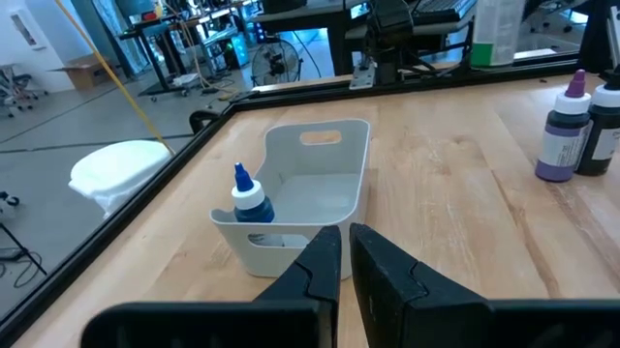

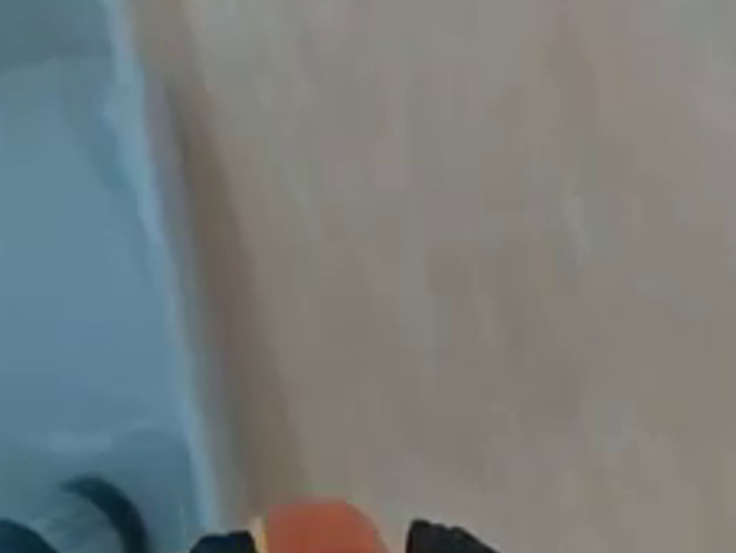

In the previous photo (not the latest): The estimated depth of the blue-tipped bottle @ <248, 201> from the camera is 27.6 cm.
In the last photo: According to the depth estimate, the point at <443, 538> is 10.2 cm from the camera.
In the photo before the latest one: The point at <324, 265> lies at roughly 7.4 cm from the camera.
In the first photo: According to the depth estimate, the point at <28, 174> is 287.1 cm from the camera.
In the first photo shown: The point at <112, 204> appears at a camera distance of 119.5 cm.
